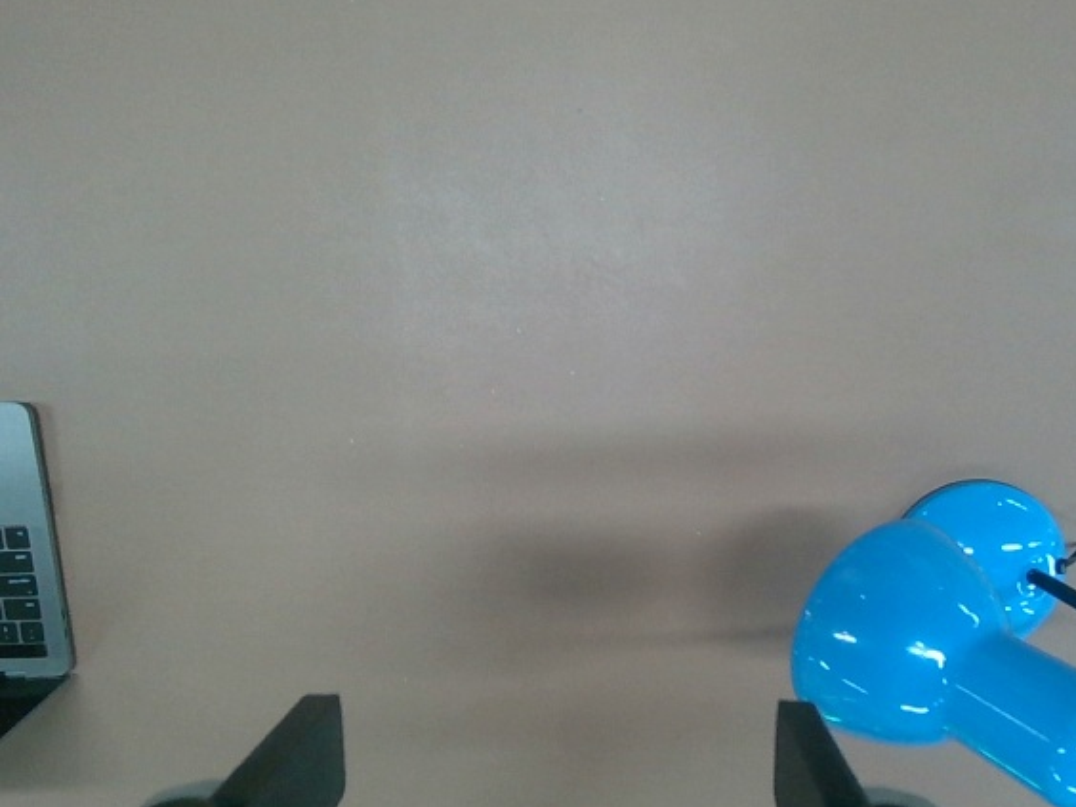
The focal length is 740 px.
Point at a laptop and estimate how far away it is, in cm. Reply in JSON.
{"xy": [35, 636], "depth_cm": 55.3}
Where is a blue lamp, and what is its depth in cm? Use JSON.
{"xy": [909, 649], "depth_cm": 32.7}
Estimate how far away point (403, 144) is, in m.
0.51
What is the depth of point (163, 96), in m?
0.50
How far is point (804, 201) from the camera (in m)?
0.52
